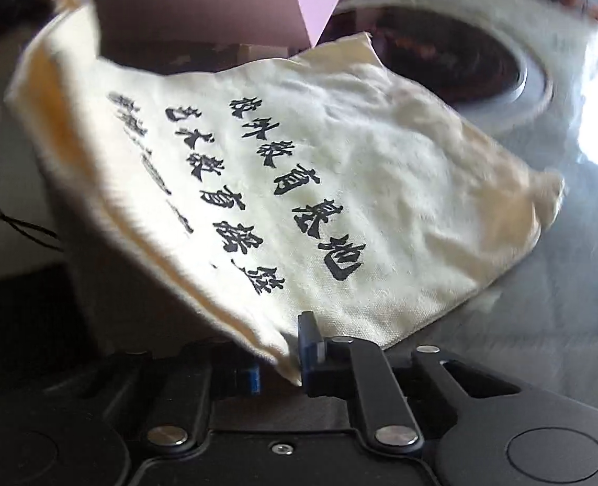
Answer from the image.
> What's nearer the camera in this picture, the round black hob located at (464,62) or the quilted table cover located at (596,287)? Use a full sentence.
Between the round black hob located at (464,62) and the quilted table cover located at (596,287), the one that comes first in depth is the quilted table cover.
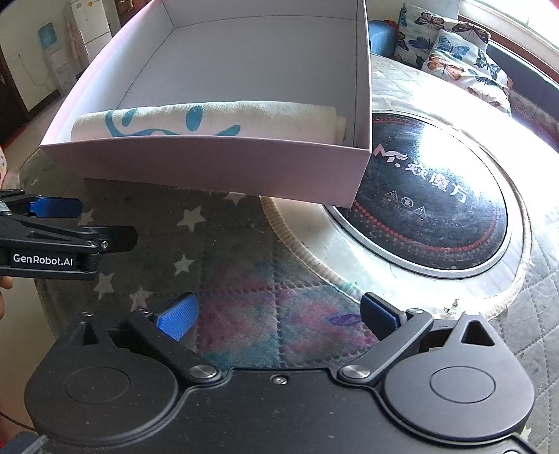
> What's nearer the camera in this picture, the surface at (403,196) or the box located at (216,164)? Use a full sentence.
Between the surface at (403,196) and the box located at (216,164), the one that comes first in depth is the box located at (216,164).
